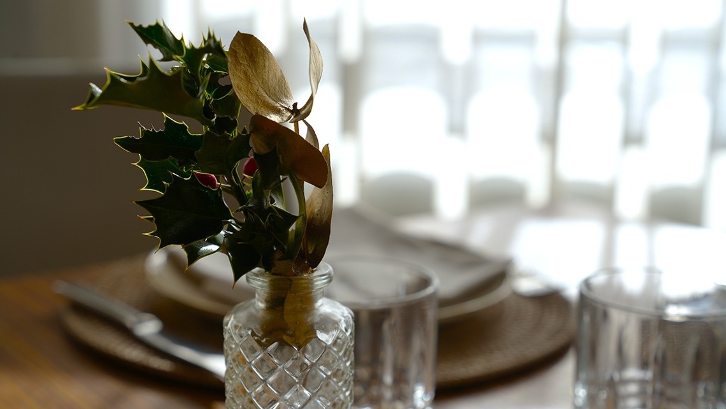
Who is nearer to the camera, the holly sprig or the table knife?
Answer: The holly sprig
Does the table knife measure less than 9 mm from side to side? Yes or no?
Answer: No
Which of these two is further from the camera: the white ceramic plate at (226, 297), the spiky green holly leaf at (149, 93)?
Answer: The white ceramic plate
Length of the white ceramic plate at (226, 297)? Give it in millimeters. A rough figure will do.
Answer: 265 mm
